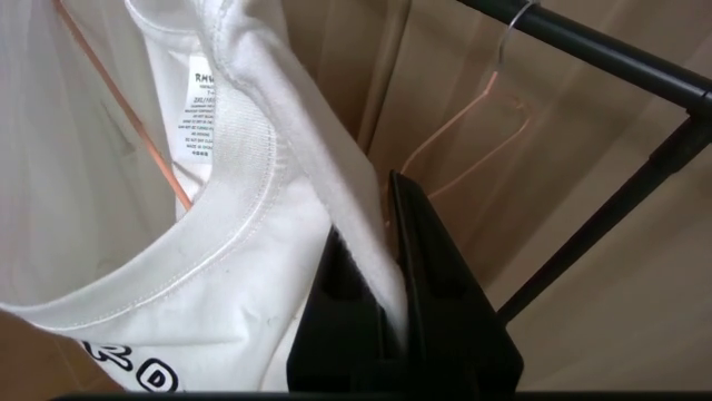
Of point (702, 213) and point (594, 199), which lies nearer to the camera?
point (702, 213)
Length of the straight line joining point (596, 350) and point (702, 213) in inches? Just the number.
14.8
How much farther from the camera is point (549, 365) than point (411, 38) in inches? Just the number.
6.3
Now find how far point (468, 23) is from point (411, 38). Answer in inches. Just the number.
4.8
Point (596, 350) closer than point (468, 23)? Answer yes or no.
No
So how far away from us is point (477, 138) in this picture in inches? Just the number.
28.1
